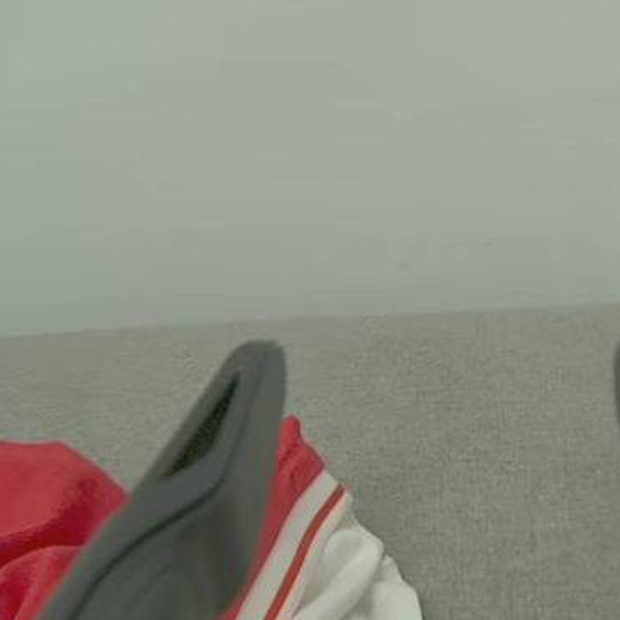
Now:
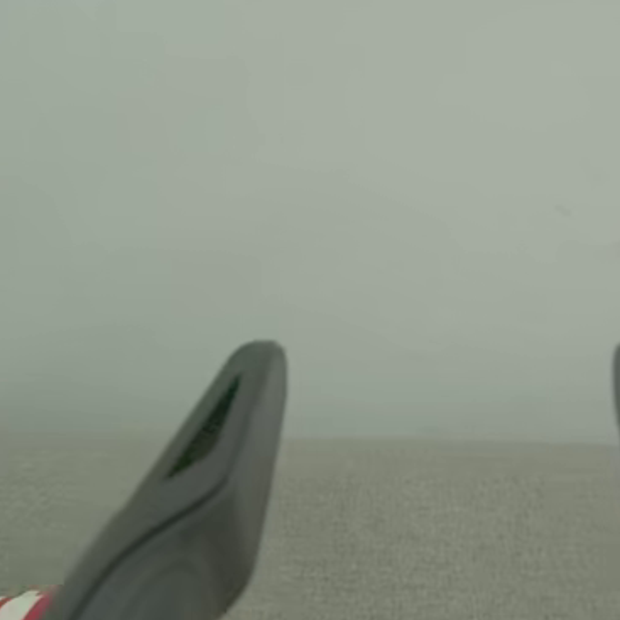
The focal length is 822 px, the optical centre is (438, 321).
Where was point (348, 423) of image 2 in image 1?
[436, 313]
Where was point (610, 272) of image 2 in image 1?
out of view
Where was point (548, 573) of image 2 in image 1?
out of view
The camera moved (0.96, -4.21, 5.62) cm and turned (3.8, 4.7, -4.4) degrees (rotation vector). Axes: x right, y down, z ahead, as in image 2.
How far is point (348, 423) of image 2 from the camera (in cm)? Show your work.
Same point in image 1: (436, 313)
Lens distortion: small
Without the rotation = (436, 313) rotated by (-3.8, -4.7, 4.4) degrees = (367, 365)
Disparity in y = 365 - 423 = -58 px
Pixels from centre = 365 - 321 = 44 px
Depth = (focal length * move down - pixels from centre * move ahead) / disparity = (822 * (-4.21) - 44 * 5.62) / (-58) = (-3460.62 - 247.28) / (-58) = -3707.9 / (-58) = 63.9 cm
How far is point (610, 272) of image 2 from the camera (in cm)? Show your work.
Same point in image 1: out of view, so can't triangulate
Depth by eye: about 60.7 cm
